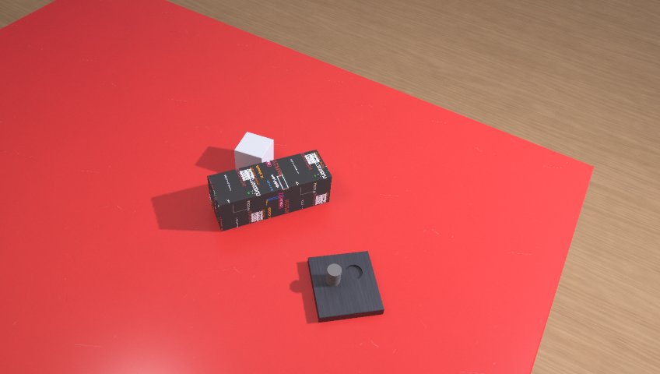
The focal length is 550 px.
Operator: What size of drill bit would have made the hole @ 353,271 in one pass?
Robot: Approximately 0.8 inches
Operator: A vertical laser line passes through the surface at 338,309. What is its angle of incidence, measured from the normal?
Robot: Approximately 0 degrees
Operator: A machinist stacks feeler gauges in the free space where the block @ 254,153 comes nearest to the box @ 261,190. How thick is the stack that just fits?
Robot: Approximately 0.7 inches
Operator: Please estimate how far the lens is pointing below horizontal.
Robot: Approximately 48 degrees
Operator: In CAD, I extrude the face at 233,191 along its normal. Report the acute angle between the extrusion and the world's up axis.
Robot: Approximately 0 degrees
